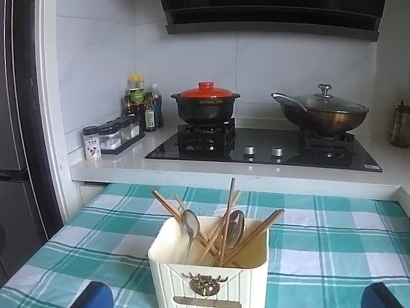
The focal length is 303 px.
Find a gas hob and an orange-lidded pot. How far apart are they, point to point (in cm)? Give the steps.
Gas hob: pixel (266, 148), depth ≈ 104.4 cm
Orange-lidded pot: pixel (206, 102), depth ≈ 100.3 cm
Gap across the image ≈ 26.0 cm
Depth gap = 104.4 - 100.3 = 4.1 cm
Distance = sqrt(gap across the image^2 + depth gap^2) = sqrt(26.0^2 + 4.1^2) = 26.3 cm
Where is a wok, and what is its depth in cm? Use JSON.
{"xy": [319, 112], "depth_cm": 89.8}
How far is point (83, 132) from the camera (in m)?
0.911
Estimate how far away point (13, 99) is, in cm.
76.8
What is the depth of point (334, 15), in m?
0.999
